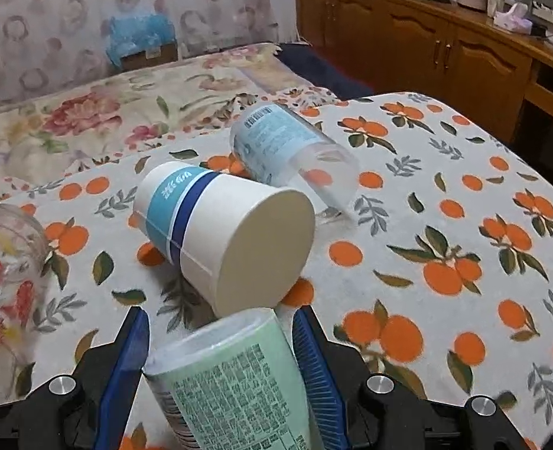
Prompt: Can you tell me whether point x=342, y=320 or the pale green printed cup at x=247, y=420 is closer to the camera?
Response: the pale green printed cup at x=247, y=420

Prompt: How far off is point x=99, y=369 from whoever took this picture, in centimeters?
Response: 8.0 cm

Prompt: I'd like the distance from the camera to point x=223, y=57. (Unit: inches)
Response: 50.4 in

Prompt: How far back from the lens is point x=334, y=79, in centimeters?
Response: 109.7 cm

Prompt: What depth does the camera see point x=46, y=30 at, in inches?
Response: 55.6 in

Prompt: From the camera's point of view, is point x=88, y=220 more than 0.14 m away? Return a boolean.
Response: true

